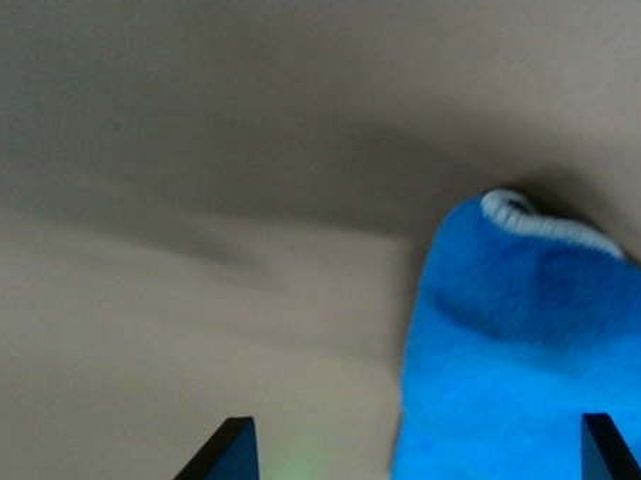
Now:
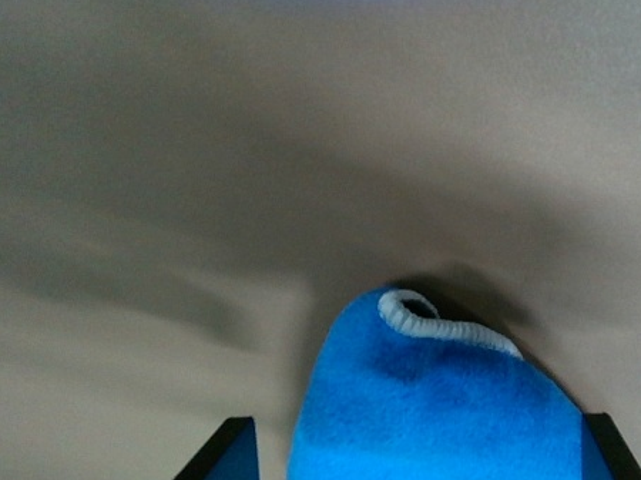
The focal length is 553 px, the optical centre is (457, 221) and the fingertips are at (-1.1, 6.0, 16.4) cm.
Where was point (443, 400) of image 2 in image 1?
[549, 298]
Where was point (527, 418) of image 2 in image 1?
[635, 316]
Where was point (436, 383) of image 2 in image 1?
[542, 282]
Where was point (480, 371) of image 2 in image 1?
[584, 270]
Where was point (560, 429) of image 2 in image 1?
out of view
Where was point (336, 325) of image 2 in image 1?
[440, 232]
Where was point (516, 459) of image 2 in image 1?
[626, 358]
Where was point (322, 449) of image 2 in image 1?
[435, 354]
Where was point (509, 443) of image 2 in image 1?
[618, 342]
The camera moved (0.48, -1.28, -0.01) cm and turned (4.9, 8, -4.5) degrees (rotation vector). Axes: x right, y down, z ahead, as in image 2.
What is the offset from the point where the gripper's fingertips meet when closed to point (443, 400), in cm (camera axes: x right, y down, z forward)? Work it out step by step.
Same point in image 1: (549, 298)
Lens distortion: small
With the camera's turn undone = (549, 298) rotated by (-4.9, -8, 4.5) degrees = (464, 350)
Parallax in y = 350 - 400 = -50 px
Pixels from centre = 350 - 221 = 129 px
Depth = (focal length * move down - pixels from centre * move ahead) / parallax = (553 * (-1.28) - 129 * (-0.01)) / (-50) = (-707.84 - (-1.29)) / (-50) = -706.55 / (-50) = 14.1 cm
Right of the camera = (x - centre x) * depth / focal length = (443 - 457) * 14.1 / 553 = -0.4 cm
Down from the camera = (y - centre y) * depth / focal length = (400 - 221) * 14.1 / 553 = 4.6 cm
Offset = (right, down, depth) - fingertips = (-0.4, 4.6, 14.1) - (-1.1, 6.0, 16.4) = (0.7, -1.4, -2.3) cm
Is that point where the fingertips would close? maybe
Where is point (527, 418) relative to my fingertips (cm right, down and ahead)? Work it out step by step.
Same point in image 1: (635, 316)
Lens distortion: small
With the camera's turn undone = (635, 316) rotated by (-4.9, -8, 4.5) degrees = (546, 372)
Parallax in y = 372 - 418 = -46 px
Pixels from centre = 372 - 221 = 151 px
Depth = (focal length * move down - pixels from centre * move ahead) / parallax = (553 * (-1.28) - 151 * (-0.01)) / (-46) = (-707.84 - (-1.51)) / (-46) = -706.33 / (-46) = 15.4 cm
Right of the camera = (x - centre x) * depth / focal length = (527 - 457) * 15.4 / 553 = 1.9 cm
Down from the camera = (y - centre y) * depth / focal length = (418 - 221) * 15.4 / 553 = 5.5 cm
Offset = (right, down, depth) - fingertips = (1.9, 5.5, 15.4) - (-1.1, 6.0, 16.4) = (3.0, -0.5, -1.0) cm
Is that point where the fingertips would close? maybe
